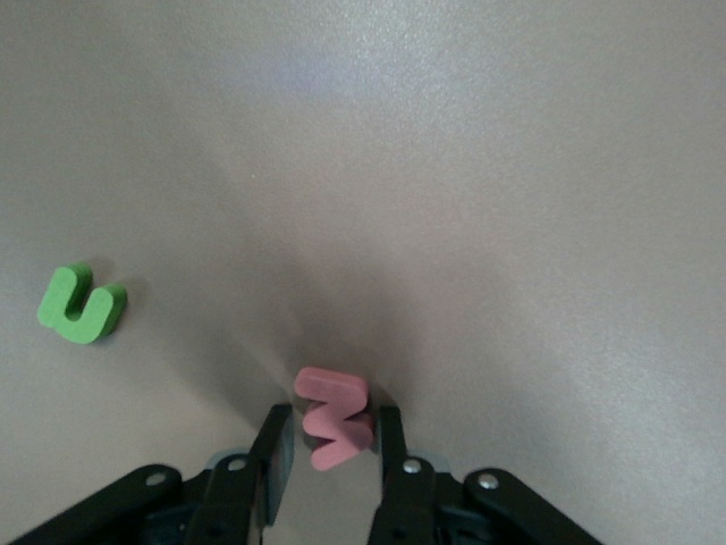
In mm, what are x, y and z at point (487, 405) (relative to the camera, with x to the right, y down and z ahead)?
(43, 46, 154)

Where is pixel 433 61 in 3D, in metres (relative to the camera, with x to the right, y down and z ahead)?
(0.021, -0.066, 0.136)

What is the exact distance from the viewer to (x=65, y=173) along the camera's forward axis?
150 millimetres

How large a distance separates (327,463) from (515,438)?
6.7 centimetres

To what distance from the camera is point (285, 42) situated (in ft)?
0.454

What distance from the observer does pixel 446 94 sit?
0.138 meters

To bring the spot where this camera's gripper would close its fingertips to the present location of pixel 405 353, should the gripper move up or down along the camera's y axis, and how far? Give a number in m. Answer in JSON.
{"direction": "up", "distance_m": 0.032}

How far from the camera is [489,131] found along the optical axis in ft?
0.455

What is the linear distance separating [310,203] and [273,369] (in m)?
0.060

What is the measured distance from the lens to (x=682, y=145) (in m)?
0.135

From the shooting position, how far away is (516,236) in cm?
14.3

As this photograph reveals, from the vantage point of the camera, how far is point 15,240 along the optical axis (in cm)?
15.6

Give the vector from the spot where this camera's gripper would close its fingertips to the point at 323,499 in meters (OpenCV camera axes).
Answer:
(-0.005, 0.025, 0.001)

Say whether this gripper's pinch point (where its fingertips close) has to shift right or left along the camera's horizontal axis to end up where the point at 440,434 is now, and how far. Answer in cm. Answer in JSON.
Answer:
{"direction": "right", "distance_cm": 3.8}

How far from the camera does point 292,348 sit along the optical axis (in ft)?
0.510

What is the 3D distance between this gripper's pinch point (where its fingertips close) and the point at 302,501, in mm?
30

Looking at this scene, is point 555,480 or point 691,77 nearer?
point 691,77

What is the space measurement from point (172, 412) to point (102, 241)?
6.7cm

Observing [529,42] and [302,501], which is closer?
[529,42]

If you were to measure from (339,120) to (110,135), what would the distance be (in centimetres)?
7.8

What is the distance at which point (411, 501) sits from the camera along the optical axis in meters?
0.101

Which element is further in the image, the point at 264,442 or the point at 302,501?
the point at 302,501

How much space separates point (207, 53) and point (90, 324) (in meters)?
0.099

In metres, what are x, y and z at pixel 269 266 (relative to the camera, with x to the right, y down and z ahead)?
(-0.033, -0.003, 0.151)

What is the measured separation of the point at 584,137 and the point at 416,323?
0.261ft
